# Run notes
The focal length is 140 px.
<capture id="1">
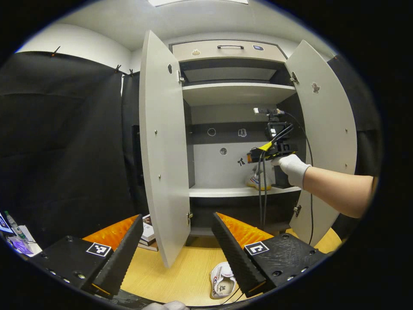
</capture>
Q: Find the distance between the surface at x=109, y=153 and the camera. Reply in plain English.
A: The scene depth at the surface at x=109, y=153 is 31.7 inches.
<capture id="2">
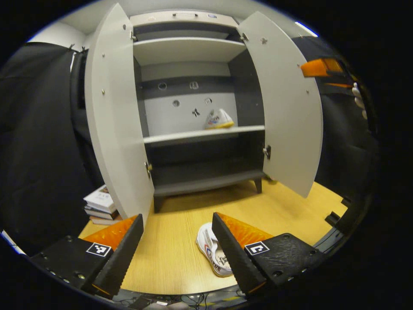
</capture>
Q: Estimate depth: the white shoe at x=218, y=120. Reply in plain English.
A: From the lens, the white shoe at x=218, y=120 is about 19.5 inches away.
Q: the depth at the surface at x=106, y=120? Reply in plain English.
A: Relative to the camera, the surface at x=106, y=120 sits at a depth of 7.2 inches.
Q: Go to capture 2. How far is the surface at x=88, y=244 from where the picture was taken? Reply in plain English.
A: The depth of the surface at x=88, y=244 is 1.9 inches.
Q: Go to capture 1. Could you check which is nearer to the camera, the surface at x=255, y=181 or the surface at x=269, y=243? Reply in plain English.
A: Looking at the surface at x=255, y=181 and the surface at x=269, y=243, what sits nearer the lens is the surface at x=269, y=243.
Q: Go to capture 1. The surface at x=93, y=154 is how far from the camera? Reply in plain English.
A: The surface at x=93, y=154 appears at a camera distance of 27.3 inches.
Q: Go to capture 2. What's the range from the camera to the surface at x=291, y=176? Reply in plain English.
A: The distance between the camera and the surface at x=291, y=176 comes out to 15.6 inches.
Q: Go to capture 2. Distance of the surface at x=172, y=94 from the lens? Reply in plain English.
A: Measured from the camera, the surface at x=172, y=94 is 25.1 inches away.
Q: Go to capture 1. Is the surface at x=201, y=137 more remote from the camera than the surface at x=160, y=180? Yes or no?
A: Yes
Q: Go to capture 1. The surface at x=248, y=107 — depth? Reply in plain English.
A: The distance between the camera and the surface at x=248, y=107 comes out to 27.9 inches.
